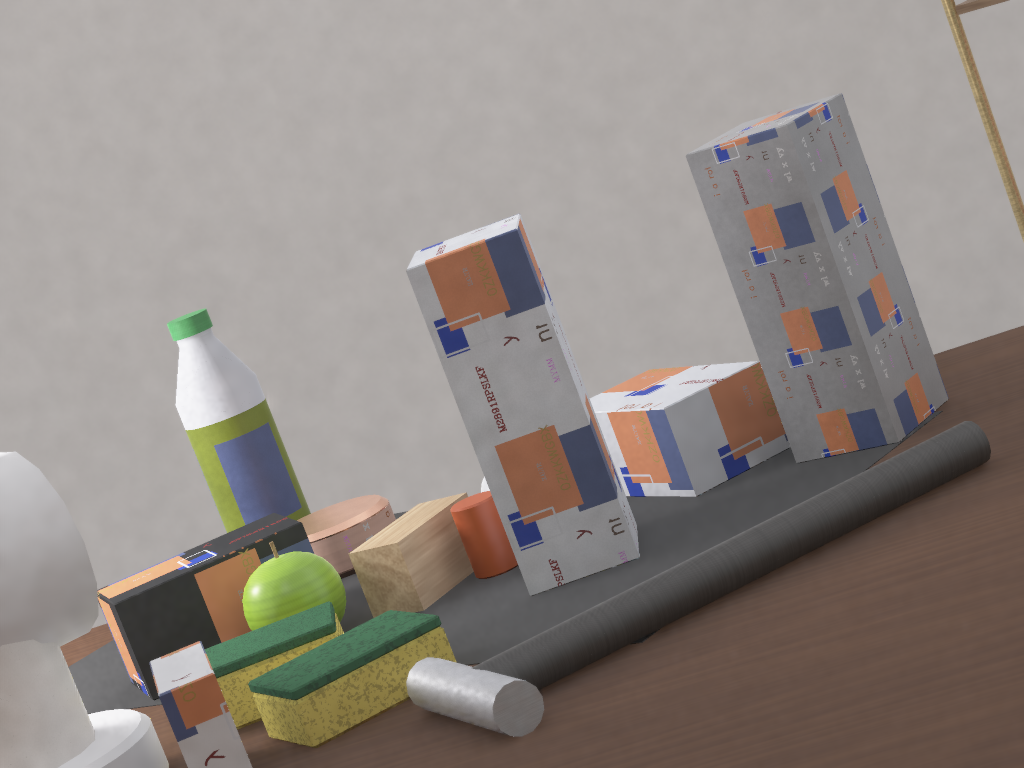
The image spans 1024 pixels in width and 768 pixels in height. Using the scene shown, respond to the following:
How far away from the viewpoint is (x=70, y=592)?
1.336m

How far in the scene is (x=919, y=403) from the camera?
5.004 ft

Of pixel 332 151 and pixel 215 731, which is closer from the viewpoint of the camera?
pixel 215 731

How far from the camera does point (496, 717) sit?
1.208 metres

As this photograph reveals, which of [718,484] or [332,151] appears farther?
[332,151]

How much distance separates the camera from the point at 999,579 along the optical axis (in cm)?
117.8

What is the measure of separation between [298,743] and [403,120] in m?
3.377

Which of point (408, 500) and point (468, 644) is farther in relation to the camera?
point (408, 500)

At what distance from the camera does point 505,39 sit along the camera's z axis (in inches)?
181.56

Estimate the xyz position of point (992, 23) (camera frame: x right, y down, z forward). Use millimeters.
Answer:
(858, -644, 4574)

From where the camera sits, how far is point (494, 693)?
47.64 inches

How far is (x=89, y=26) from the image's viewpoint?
4.636 meters

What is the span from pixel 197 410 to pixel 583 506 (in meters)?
0.438

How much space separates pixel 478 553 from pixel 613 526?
118 millimetres

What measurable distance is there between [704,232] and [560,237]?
0.860 ft

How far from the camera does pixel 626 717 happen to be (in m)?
1.183

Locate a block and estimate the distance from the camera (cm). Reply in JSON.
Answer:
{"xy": [413, 559], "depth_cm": 152.8}

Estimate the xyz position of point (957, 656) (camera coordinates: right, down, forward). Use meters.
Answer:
(0.191, 0.117, 1.096)
